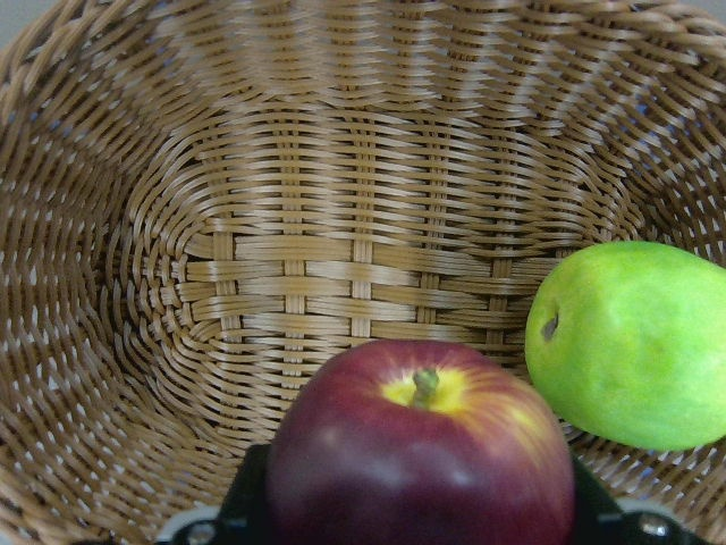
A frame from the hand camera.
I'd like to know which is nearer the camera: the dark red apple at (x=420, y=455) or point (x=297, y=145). dark red apple at (x=420, y=455)
